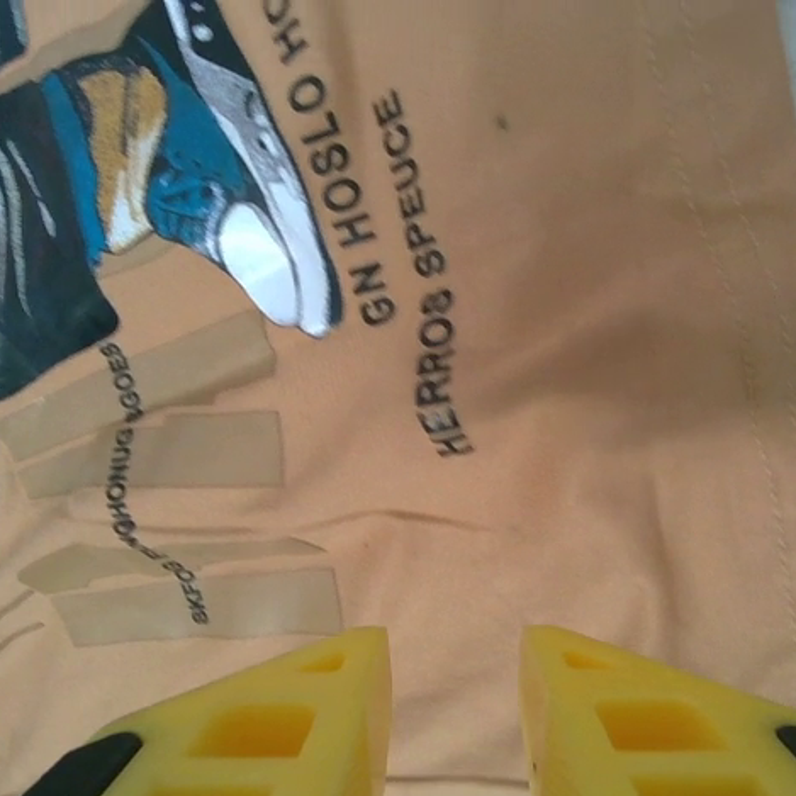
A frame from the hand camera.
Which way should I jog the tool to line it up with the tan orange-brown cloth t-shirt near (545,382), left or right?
right
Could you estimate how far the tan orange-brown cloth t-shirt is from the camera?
13.3 centimeters
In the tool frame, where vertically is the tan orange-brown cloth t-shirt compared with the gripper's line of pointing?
up by 1.8 centimeters
